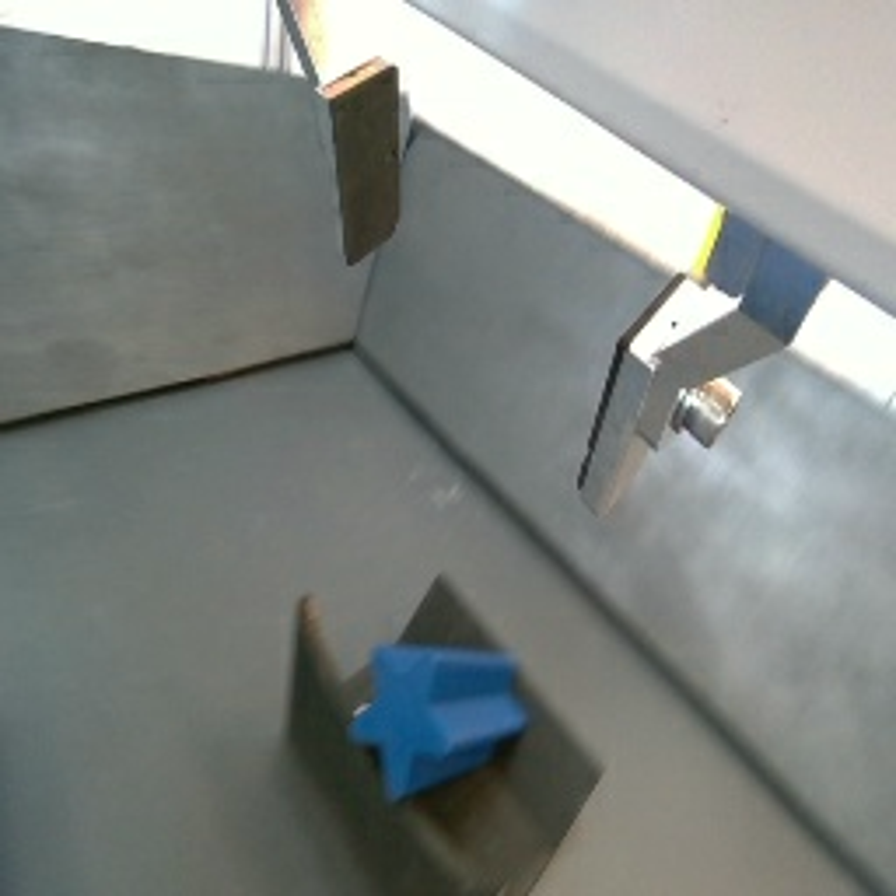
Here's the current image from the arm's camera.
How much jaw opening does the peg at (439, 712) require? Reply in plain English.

The span of the peg at (439, 712) from edge to edge is 5.8 cm.

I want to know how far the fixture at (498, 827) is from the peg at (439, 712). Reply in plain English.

The vector from the fixture at (498, 827) to the peg at (439, 712) has a length of 9.2 cm.

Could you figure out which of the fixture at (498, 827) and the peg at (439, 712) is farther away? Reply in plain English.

Between the peg at (439, 712) and the fixture at (498, 827), the one that lies farther from the camera is the fixture.

